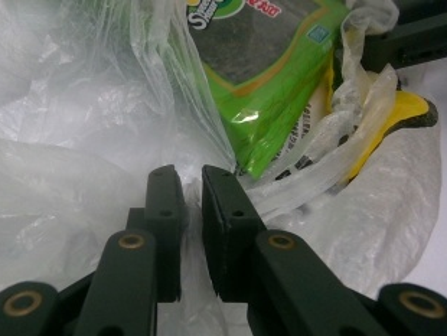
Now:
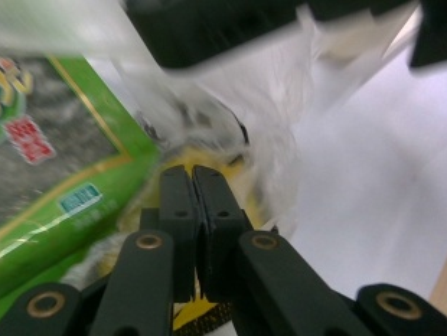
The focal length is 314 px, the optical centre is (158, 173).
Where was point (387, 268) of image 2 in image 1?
out of view
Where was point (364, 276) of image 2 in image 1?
out of view
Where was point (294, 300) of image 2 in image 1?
on the gripper
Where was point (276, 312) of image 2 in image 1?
on the gripper
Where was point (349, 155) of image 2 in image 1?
out of view
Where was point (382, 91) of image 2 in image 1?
out of view
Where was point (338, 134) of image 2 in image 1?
out of view
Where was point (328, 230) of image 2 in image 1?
out of view
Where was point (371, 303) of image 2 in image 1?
on the gripper
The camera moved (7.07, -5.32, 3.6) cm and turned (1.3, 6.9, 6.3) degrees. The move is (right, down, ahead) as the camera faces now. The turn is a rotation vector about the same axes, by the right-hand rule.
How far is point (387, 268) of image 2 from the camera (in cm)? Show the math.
Same point in image 1: out of view, so can't triangulate
Estimated depth ≈ 16.0 cm
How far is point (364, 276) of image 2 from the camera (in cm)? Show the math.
Same point in image 1: out of view, so can't triangulate
Estimated depth ≈ 15.3 cm
